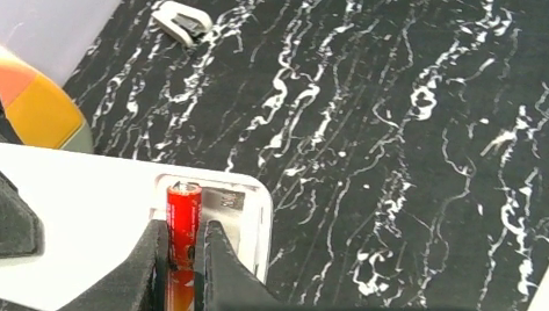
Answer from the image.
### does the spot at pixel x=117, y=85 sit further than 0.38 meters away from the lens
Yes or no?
yes

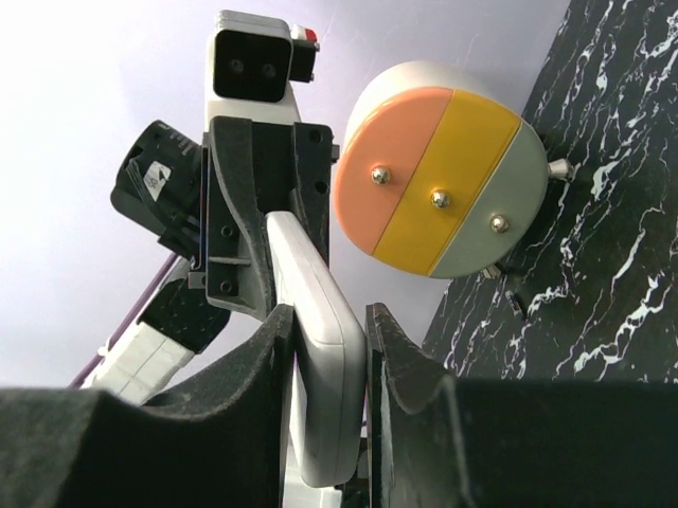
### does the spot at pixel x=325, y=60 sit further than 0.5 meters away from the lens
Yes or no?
yes

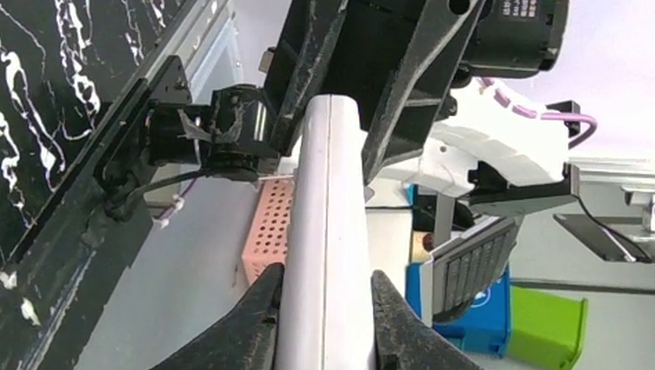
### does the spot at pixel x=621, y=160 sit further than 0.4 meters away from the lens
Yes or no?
yes

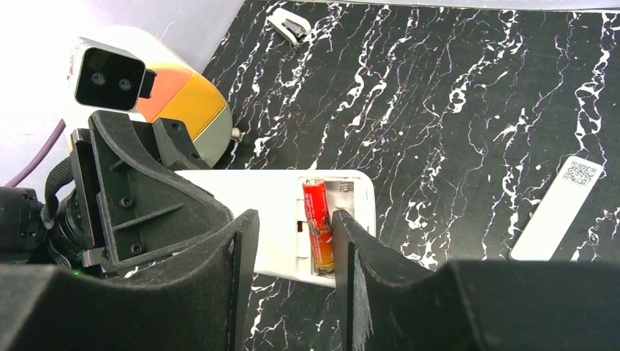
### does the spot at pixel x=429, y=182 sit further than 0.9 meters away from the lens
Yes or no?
no

